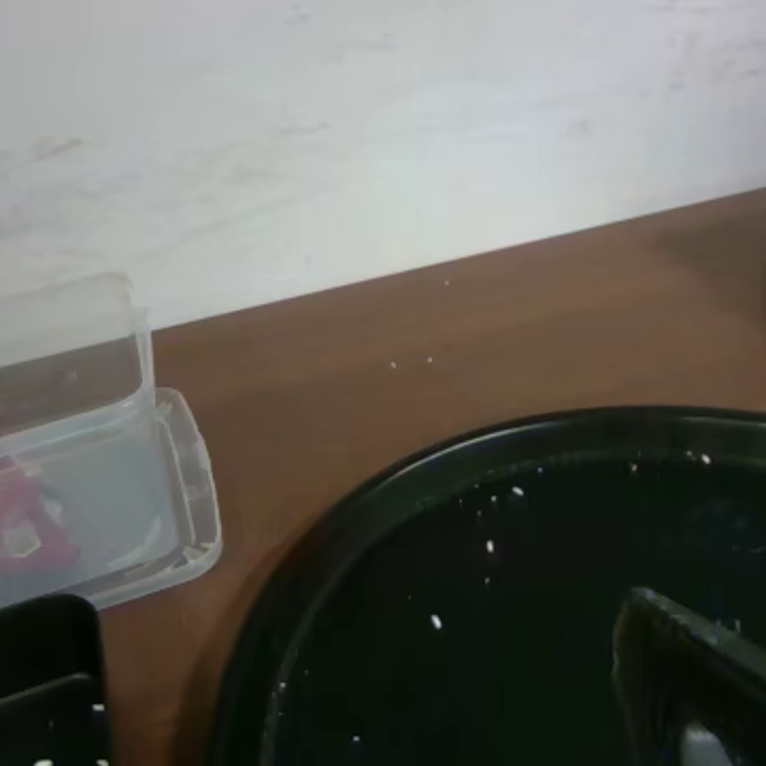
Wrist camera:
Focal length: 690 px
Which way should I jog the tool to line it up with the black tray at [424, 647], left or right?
right
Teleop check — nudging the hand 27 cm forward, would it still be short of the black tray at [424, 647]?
No.
